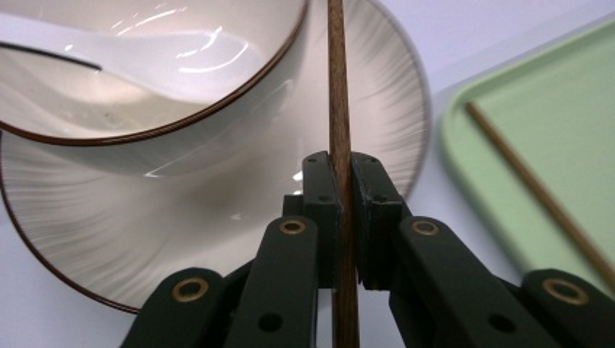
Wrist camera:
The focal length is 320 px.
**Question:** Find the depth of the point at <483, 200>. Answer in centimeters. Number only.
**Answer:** 14.0

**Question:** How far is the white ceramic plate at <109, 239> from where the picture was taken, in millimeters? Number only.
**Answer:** 131

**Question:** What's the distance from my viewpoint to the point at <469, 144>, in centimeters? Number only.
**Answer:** 15.9

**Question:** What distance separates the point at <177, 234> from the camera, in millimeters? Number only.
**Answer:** 140

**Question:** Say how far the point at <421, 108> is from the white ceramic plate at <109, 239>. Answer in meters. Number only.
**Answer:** 0.144

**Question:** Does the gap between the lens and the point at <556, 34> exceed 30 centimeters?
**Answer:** nope

